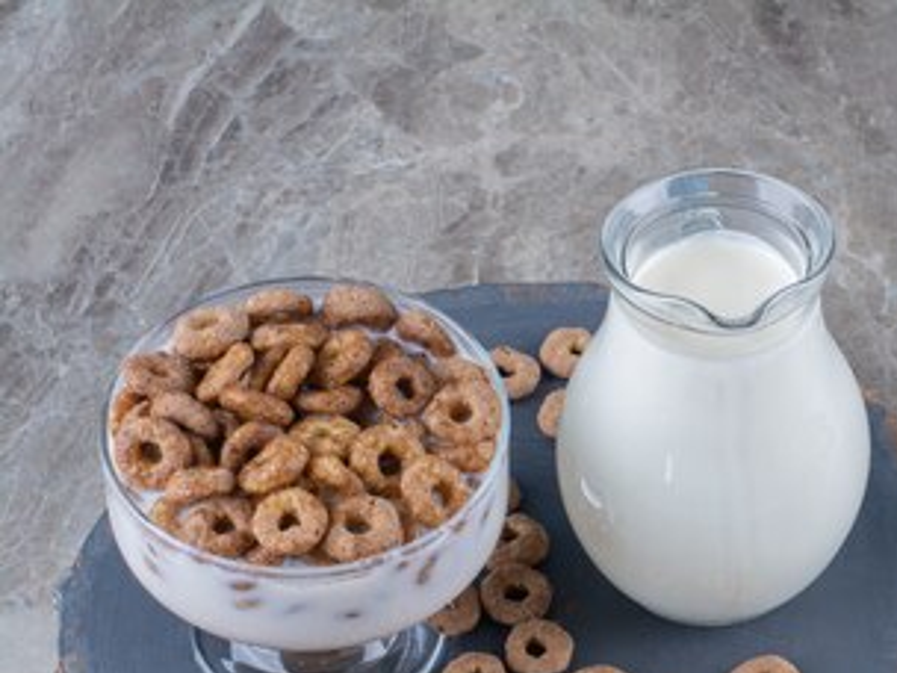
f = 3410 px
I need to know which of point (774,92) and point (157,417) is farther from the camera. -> point (774,92)
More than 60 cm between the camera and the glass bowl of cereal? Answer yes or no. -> yes
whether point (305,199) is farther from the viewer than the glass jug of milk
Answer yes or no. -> yes
